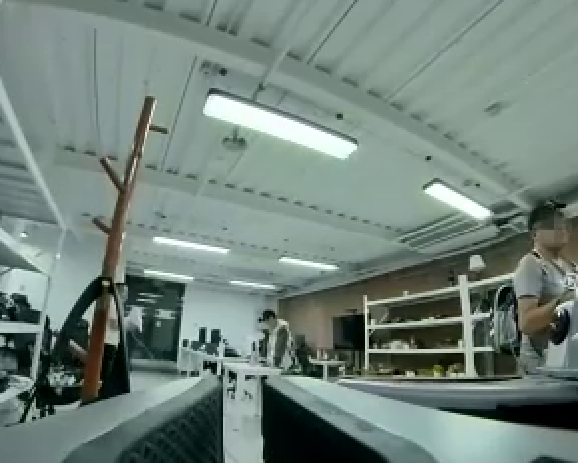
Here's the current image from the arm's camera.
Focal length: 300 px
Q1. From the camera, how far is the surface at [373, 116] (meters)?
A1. The camera is 2.185 m from the surface at [373, 116].

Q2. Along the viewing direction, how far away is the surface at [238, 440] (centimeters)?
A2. I'd estimate 328.6 cm.

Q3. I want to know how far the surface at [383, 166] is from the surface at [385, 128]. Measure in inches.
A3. ~32.8 in

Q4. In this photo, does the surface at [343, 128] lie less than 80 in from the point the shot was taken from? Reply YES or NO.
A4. NO

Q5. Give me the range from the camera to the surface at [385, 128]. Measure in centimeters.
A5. It's roughly 231.8 cm from the lens.

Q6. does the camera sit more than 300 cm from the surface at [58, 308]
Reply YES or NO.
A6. YES

